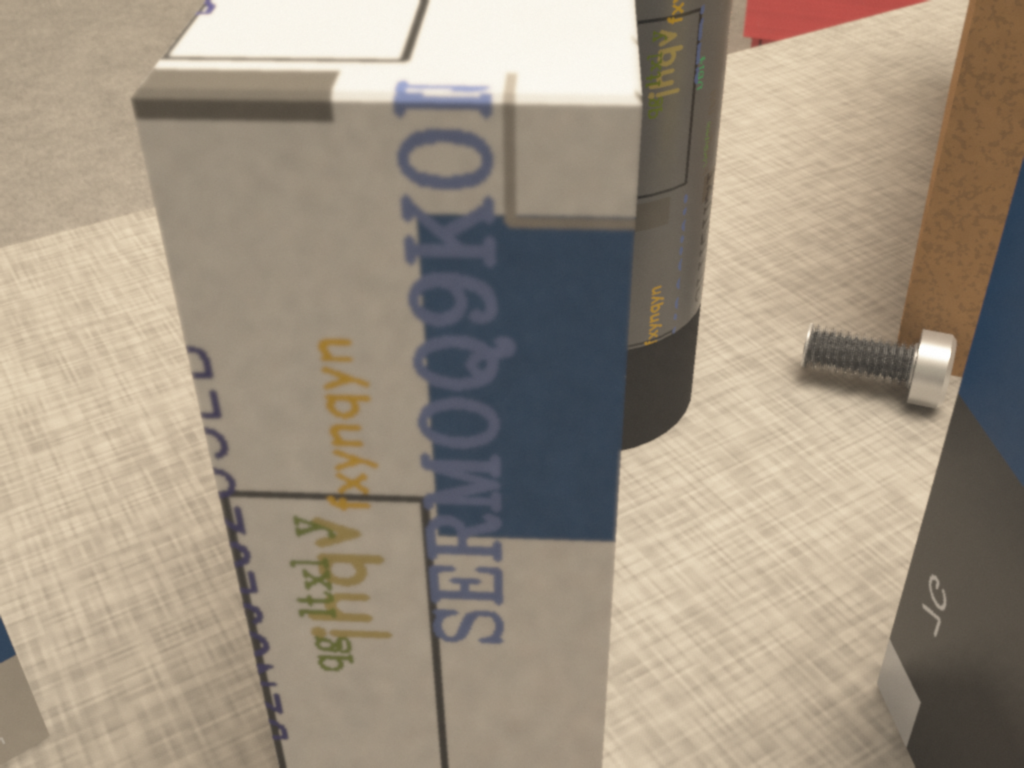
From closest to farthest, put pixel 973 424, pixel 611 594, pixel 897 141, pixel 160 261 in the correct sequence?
pixel 611 594
pixel 973 424
pixel 160 261
pixel 897 141

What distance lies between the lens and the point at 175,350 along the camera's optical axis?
421mm

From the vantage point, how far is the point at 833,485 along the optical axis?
361 millimetres

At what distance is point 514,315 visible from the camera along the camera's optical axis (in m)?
0.138

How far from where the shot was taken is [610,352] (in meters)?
0.140

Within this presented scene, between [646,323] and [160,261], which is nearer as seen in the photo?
[646,323]

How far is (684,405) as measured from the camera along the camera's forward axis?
386mm

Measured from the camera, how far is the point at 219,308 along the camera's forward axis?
13.9 cm

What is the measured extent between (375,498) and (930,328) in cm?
29.1

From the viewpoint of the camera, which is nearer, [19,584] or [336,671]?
[336,671]

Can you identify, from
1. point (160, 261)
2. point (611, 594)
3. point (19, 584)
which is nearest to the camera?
point (611, 594)

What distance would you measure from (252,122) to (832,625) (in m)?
0.242

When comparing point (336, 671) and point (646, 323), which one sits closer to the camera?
point (336, 671)

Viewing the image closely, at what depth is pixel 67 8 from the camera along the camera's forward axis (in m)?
2.680

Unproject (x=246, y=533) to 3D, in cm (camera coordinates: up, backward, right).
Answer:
(-2.1, -16.2, -3.7)

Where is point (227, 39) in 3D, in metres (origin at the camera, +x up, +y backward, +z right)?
(0.040, -0.134, -0.033)

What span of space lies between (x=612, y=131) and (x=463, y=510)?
0.058 metres

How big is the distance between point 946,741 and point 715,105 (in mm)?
173

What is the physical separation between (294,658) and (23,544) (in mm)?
200

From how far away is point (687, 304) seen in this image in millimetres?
356

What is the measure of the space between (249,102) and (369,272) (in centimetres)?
2.3

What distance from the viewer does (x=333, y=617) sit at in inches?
6.77

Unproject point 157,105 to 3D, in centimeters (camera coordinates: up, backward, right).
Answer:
(2.9, -12.4, -3.8)
